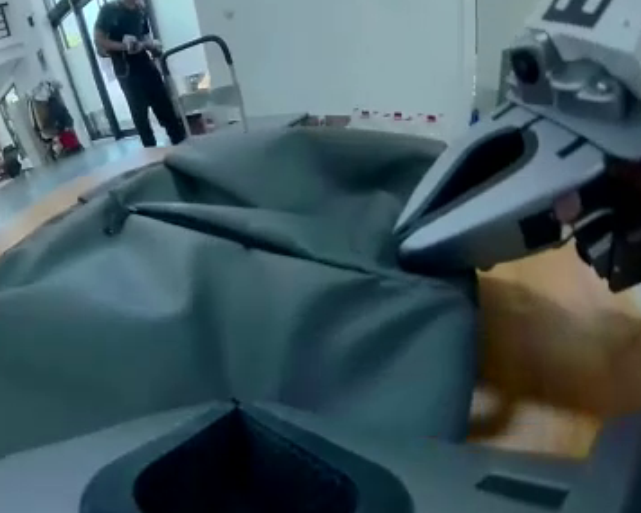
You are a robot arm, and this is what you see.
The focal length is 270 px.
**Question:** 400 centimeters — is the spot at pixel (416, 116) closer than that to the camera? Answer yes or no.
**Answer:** Yes

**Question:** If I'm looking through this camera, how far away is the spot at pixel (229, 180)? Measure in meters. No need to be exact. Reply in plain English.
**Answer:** The spot at pixel (229, 180) sits 0.19 meters from the camera.

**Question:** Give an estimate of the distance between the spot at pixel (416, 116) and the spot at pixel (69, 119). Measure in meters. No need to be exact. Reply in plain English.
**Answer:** The real-world distance between the spot at pixel (416, 116) and the spot at pixel (69, 119) is approximately 5.30 meters.

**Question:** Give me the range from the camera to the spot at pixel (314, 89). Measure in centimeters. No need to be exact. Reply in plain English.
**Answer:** Relative to the camera, the spot at pixel (314, 89) sits at a depth of 229 centimeters.

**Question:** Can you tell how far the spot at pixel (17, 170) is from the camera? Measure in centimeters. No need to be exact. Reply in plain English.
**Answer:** The depth of the spot at pixel (17, 170) is 352 centimeters.

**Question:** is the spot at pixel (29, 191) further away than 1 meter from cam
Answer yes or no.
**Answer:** Yes

